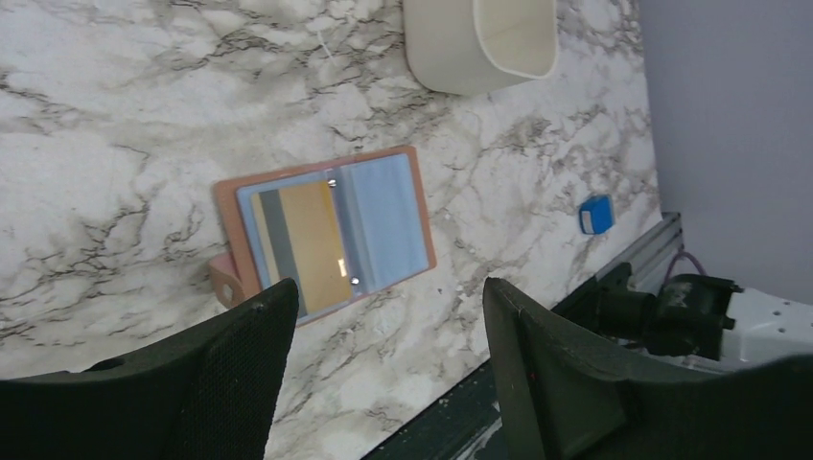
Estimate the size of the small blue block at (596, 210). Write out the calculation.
Real size ≈ 4.7 cm
Edges: (596, 196), (596, 234)
Size in the image = 234 − 196 = 38 px
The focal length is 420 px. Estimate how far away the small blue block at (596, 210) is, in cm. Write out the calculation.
Depth = focal length × real size / size in the image = 420 × 4.7 / 38 = 51.9 cm
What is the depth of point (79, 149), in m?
0.206
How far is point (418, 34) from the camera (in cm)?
31.7
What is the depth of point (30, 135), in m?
0.194
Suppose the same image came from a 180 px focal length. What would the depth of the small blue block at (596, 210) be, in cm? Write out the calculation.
Depth = focal length × real size / size in the image = 180 × 4.7 / 38 = 22.3 cm
